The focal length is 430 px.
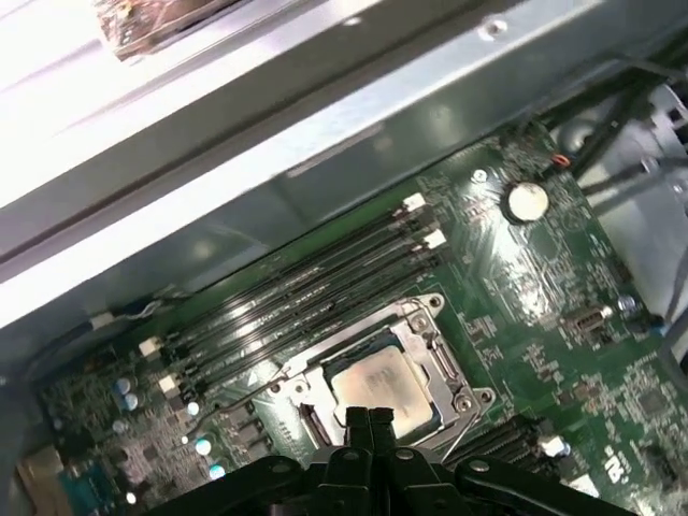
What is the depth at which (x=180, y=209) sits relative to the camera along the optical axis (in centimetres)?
7.6

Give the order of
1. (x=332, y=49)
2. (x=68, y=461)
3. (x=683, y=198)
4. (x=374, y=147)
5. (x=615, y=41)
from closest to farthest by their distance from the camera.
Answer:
1. (x=332, y=49)
2. (x=374, y=147)
3. (x=615, y=41)
4. (x=68, y=461)
5. (x=683, y=198)

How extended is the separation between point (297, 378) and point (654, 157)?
0.231 metres

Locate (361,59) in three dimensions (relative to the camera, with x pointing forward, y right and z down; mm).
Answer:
(74, 4, -36)

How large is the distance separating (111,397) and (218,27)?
0.218 metres

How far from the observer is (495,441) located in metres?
0.216

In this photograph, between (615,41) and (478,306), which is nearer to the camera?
(615,41)

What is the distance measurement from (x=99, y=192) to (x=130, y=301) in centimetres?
12.6

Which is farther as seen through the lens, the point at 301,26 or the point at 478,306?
the point at 478,306

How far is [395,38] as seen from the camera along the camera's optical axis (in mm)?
74

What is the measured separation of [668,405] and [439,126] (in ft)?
0.634

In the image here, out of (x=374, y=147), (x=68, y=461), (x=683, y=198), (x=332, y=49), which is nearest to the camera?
(x=332, y=49)

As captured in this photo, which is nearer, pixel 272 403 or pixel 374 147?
pixel 374 147

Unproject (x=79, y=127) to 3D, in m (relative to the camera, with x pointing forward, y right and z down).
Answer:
(0.250, -0.155, -0.080)

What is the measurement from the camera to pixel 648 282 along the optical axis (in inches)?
9.15

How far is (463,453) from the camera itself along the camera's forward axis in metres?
0.215

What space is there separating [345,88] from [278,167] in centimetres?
1.8

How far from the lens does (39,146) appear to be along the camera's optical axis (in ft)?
0.820

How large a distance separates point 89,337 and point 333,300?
115 mm

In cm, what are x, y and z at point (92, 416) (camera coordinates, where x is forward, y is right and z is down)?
(22.3, -13.1, 8.1)

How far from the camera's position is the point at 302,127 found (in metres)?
0.075

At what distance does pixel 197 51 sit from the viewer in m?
0.252

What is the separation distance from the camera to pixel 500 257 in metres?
0.222
